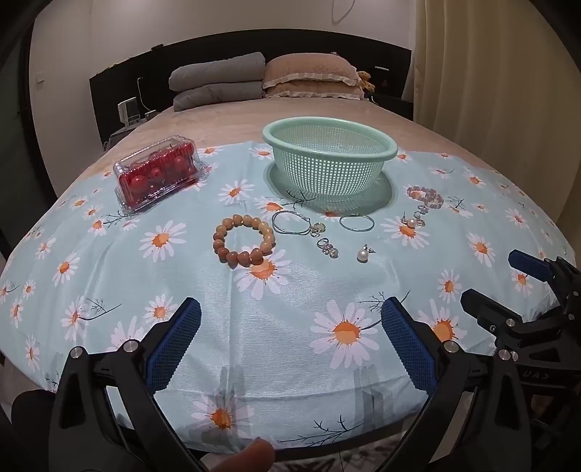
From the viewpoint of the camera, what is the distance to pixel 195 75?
3.445ft

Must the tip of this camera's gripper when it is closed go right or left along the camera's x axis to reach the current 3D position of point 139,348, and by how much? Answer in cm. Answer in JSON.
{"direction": "left", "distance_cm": 5.6}

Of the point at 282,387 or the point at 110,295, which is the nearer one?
the point at 282,387

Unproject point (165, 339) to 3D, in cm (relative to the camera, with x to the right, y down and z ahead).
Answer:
(-5.0, 4.1, 7.2)

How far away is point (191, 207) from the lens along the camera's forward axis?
290mm

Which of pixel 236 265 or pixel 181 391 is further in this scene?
pixel 236 265

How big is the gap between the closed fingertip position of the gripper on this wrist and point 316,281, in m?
0.080

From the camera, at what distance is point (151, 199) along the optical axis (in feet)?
1.019

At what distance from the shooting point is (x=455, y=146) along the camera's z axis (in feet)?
2.119

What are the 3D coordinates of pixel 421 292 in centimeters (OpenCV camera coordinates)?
(13.4, 5.7, 19.7)

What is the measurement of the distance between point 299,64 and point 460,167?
1285 mm

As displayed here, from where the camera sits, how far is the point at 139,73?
1197 mm

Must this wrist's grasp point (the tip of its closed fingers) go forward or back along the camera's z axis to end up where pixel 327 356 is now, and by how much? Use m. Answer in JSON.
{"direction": "forward", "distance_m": 0.032}

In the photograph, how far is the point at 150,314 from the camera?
6.97 inches

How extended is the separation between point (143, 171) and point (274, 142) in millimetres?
217

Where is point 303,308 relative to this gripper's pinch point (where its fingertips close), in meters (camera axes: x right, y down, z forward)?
(0.011, 0.028, 0.059)

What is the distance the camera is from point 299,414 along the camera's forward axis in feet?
0.444

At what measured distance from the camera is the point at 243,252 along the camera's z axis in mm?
220

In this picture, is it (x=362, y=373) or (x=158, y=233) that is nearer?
(x=362, y=373)

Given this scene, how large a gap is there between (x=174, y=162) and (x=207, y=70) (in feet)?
3.970

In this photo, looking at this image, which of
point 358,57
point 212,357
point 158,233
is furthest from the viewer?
point 358,57

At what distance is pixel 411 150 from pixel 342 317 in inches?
19.92

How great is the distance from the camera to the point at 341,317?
0.604ft

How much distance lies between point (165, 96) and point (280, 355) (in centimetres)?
205.9

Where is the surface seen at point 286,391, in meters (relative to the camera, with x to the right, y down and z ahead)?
(-0.003, 0.121, 0.146)

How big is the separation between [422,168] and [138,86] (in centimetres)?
210.3

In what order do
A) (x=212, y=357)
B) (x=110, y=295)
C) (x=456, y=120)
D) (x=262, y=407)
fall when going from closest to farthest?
(x=262, y=407) → (x=212, y=357) → (x=110, y=295) → (x=456, y=120)
